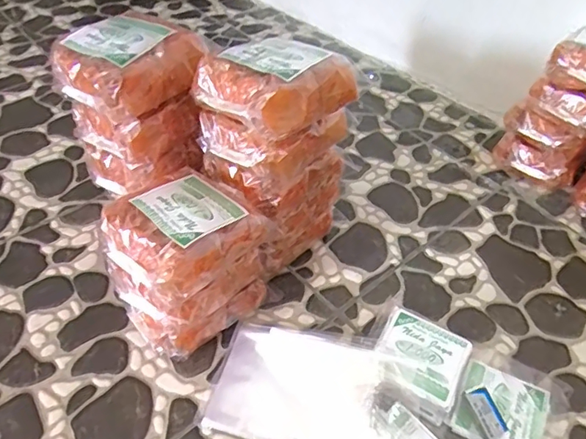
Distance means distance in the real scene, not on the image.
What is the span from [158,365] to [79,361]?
9.4 centimetres

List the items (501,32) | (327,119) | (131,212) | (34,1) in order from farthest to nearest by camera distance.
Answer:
1. (34,1)
2. (501,32)
3. (327,119)
4. (131,212)

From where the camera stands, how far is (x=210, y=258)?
0.503m

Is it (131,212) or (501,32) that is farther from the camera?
(501,32)

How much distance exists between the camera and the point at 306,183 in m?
0.590

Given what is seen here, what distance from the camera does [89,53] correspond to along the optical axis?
511mm

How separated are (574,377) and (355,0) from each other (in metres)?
0.835

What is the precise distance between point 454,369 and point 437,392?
0.133 ft

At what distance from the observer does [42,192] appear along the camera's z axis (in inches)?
30.26

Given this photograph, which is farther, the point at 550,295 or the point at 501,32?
the point at 501,32

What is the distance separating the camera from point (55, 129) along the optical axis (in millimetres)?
852

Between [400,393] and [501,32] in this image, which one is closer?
[400,393]

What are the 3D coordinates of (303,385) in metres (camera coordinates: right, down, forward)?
(0.012, 0.191, 0.568)

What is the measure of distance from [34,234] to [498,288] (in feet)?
2.172

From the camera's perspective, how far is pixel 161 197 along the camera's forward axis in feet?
1.730

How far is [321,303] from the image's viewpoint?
2.177 ft

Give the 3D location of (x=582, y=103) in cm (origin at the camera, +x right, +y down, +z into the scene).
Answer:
(41.1, -16.4, 70.3)

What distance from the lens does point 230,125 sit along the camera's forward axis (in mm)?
540

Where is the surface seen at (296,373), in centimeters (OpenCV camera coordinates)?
(0.4, 17.9, 57.8)

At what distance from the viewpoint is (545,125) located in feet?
2.469

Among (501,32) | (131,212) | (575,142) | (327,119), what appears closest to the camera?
(131,212)

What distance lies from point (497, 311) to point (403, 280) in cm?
12.8

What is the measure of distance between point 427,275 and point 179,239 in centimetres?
37.2
